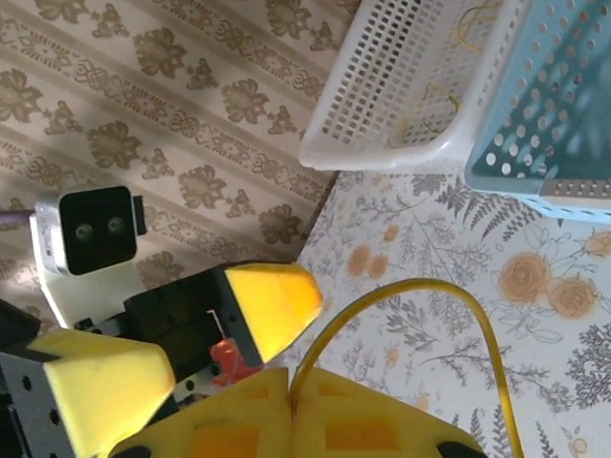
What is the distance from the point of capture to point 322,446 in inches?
2.55

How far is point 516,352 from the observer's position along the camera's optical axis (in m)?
0.330

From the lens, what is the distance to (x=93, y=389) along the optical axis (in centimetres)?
14.9

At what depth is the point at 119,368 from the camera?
0.151 m

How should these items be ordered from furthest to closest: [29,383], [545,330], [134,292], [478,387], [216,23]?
[216,23]
[478,387]
[545,330]
[134,292]
[29,383]

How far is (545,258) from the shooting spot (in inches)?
13.42

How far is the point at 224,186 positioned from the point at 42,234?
1.540ft

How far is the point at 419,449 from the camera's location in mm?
63

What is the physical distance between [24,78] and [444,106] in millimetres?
513

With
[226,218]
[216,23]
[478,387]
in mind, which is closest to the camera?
[478,387]

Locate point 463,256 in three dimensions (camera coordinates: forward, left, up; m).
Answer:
(0.408, -0.137, -0.024)

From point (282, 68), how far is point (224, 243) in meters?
0.278

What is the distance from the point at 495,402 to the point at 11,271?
597 millimetres

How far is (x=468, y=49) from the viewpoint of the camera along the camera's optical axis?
508mm

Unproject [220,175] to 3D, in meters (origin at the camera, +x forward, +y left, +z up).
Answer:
(0.681, 0.127, 0.080)

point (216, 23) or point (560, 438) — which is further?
point (216, 23)

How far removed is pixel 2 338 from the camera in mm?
247

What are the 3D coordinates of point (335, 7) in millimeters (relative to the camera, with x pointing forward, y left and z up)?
(691, -45, 335)

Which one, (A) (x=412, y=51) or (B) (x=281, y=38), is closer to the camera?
(A) (x=412, y=51)

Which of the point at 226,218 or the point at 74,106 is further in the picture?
the point at 226,218

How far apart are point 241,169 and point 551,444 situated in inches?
20.52

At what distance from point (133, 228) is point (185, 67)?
45.5 centimetres

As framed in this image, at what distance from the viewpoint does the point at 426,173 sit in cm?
47.9
